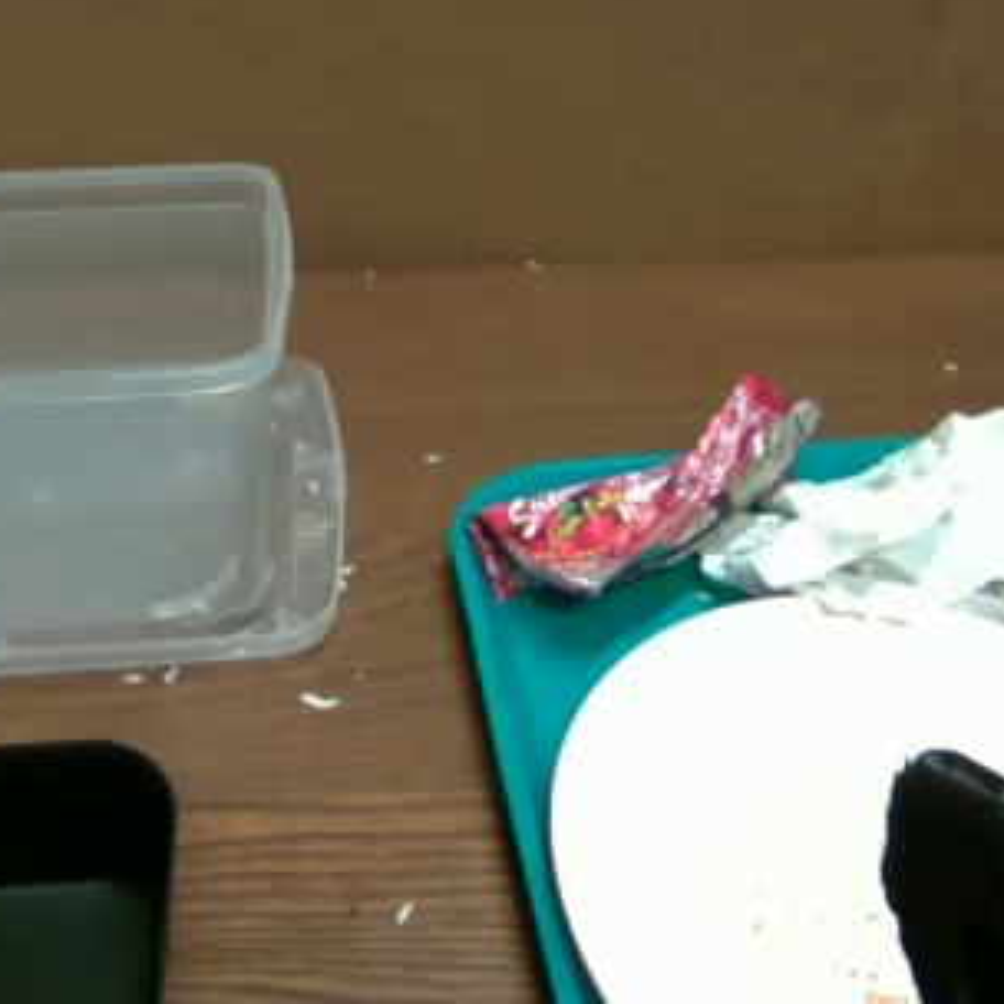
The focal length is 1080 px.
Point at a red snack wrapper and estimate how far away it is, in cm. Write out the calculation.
Pixel: (569, 539)
Edge pixels: (489, 580), (816, 415)
Size in pixels = sqrt((816 - 489)^2 + (580 - 415)^2) = 366 px
Physical size: about 13.4 cm
Distance from the camera = focal length * physical size / size in pixels = 1080 * 13.4 / 366 = 39.5 cm
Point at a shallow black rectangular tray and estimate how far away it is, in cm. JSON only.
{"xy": [14, 909], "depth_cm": 26.6}
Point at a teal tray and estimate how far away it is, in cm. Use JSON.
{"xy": [549, 642], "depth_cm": 34.6}
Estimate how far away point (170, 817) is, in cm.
24.8
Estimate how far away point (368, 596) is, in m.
0.371
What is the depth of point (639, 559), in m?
0.355
